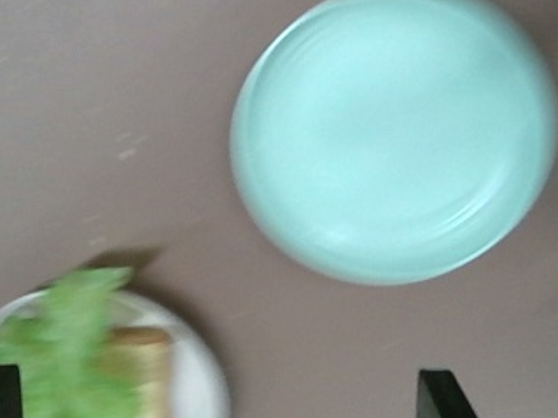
**Of the two upright gridlines in a rule-of-thirds overlay, which one, right or left, is closer to the lettuce?
1. right
2. left**
2.

**If the lettuce gets towed away from the middle of the image, which side goes first, right or left?
1. right
2. left**
2.

